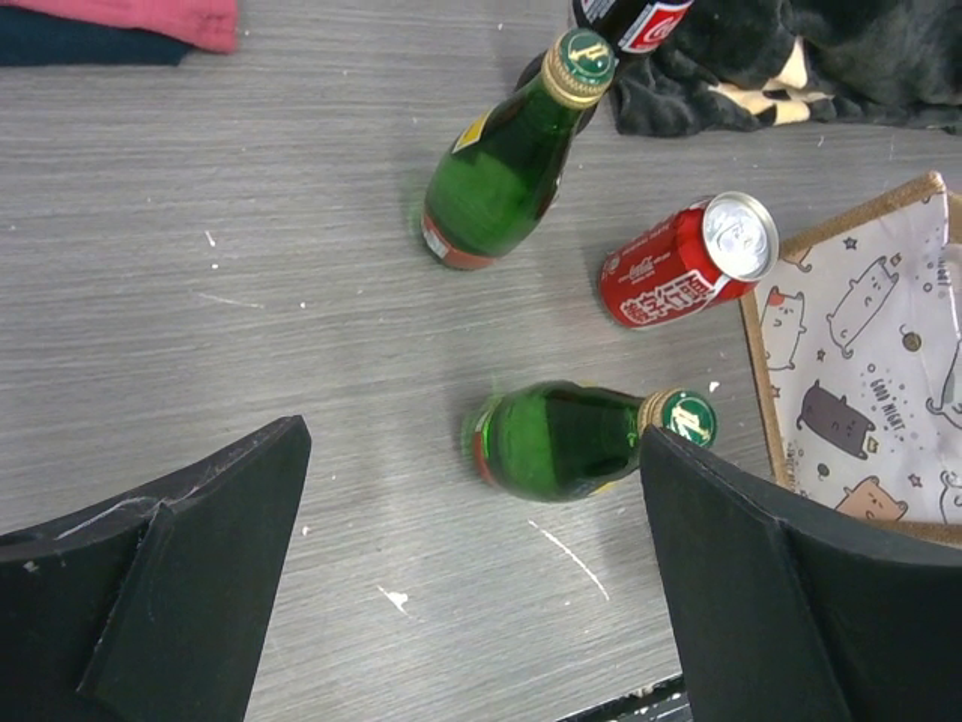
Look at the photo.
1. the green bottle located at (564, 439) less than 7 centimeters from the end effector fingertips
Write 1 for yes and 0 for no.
0
